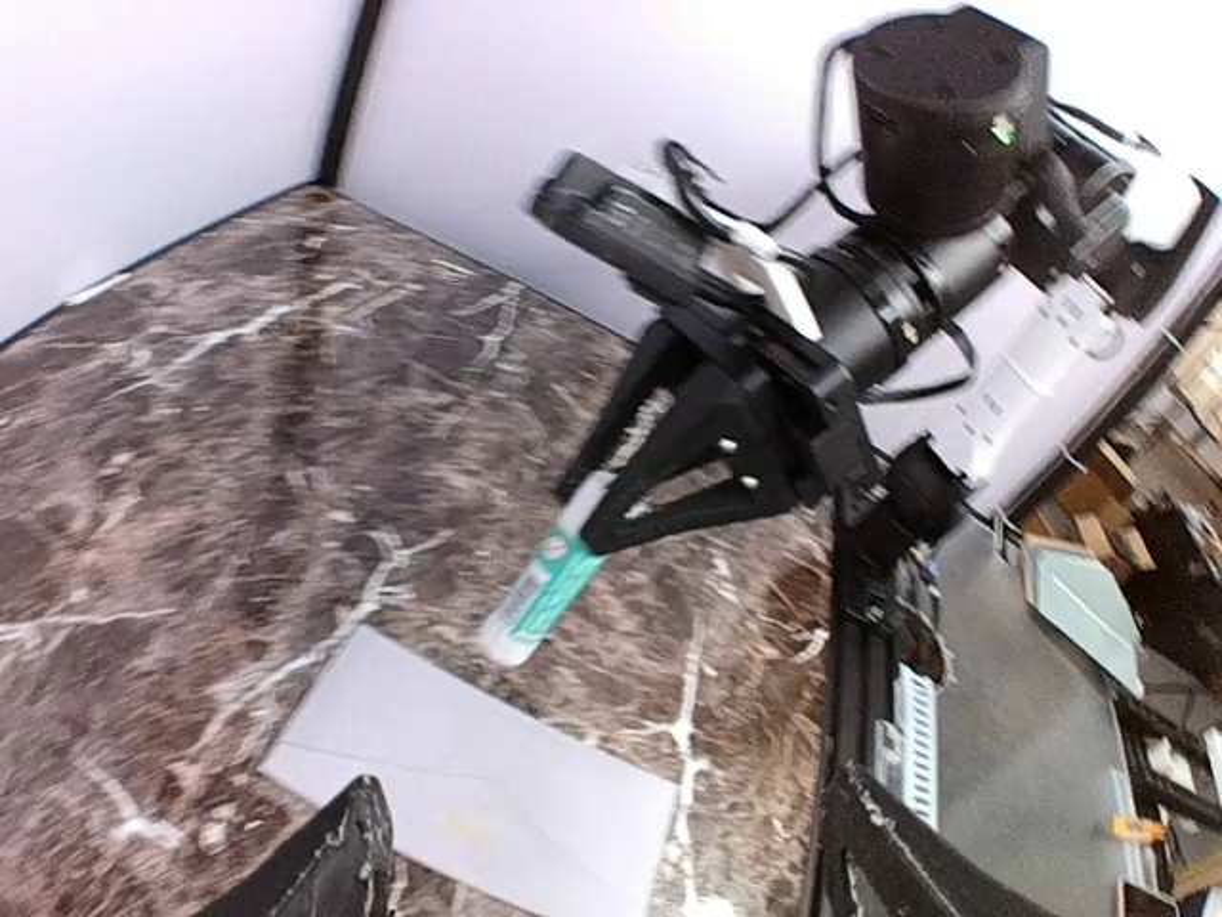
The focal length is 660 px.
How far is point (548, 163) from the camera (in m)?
0.698
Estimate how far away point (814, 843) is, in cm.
37.5
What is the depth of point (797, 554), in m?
0.580
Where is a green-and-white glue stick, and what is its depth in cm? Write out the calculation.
Pixel: (566, 564)
Endpoints: (534, 554), (583, 587)
Span in pixels = √((583 − 534)² + (587 − 554)²) = 59 px
Real span ≈ 2.3 cm
Depth = focal length × real span / span in pixels = 660 × 2.3 / 59 = 25.7 cm
